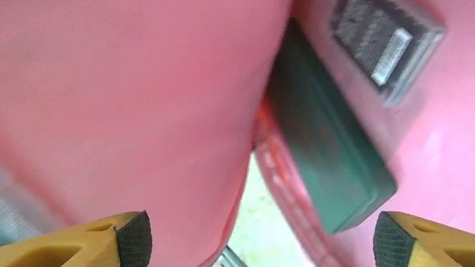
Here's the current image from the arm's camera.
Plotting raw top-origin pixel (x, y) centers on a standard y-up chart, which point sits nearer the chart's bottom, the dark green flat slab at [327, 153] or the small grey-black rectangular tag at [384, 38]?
The small grey-black rectangular tag.
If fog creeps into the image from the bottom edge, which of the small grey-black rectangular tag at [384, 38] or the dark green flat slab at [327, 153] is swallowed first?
The dark green flat slab.
